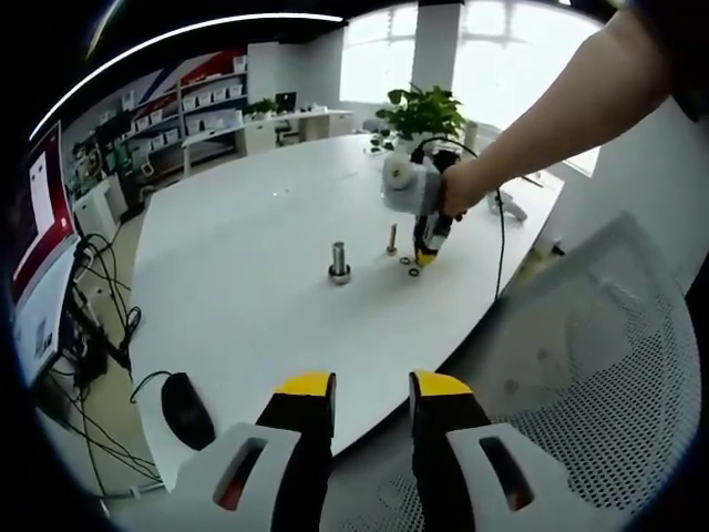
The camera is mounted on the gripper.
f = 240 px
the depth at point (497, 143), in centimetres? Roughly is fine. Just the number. 22
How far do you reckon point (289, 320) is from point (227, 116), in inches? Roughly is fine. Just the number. 137
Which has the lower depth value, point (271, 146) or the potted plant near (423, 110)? potted plant near (423, 110)
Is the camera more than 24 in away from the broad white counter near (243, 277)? no
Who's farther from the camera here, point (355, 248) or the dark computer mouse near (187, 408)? point (355, 248)
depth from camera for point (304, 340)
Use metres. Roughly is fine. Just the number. 0.30
